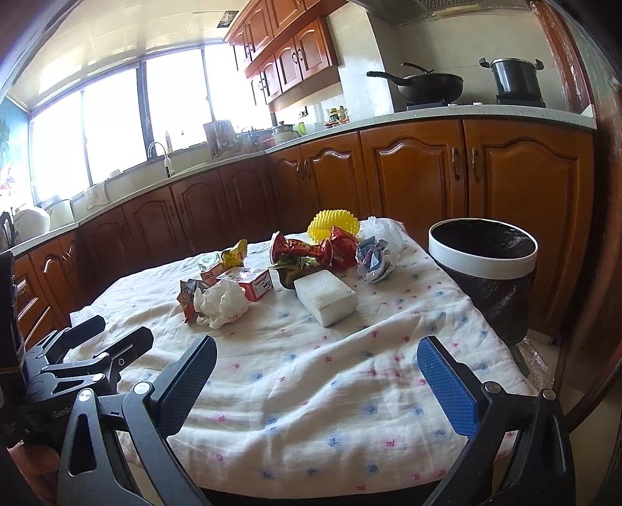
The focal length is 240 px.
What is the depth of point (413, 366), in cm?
19.0
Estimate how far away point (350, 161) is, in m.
0.998
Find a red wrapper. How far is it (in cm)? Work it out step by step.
Location: (344, 243)
Edges: (341, 267), (343, 230)
Span in the image = √((343 − 341)² + (267 − 230)²) = 37 px
True span ≈ 6.1 cm
Distance = focal length × true span ÷ span in the image = 240 × 6.1 ÷ 37 = 39.6 cm
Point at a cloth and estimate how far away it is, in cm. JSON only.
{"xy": [303, 408], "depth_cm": 17.1}
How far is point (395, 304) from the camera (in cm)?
27.8
